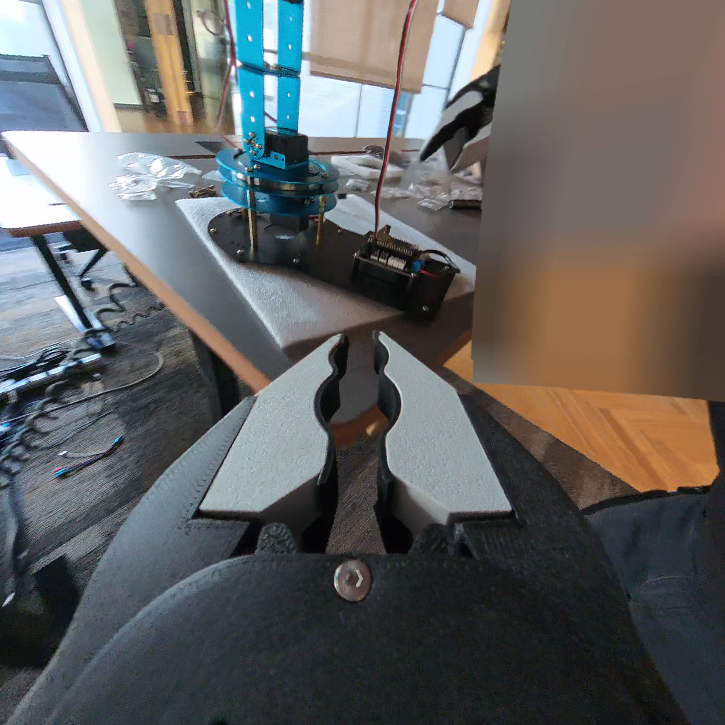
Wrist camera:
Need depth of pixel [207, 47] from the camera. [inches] about 95.8 in
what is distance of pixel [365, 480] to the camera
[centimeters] about 127.4 cm
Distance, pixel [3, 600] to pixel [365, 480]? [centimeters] about 109.8 cm
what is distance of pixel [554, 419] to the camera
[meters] about 1.694 m
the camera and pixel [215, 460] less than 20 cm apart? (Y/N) Y
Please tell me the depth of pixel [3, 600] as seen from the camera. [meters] about 0.846 m
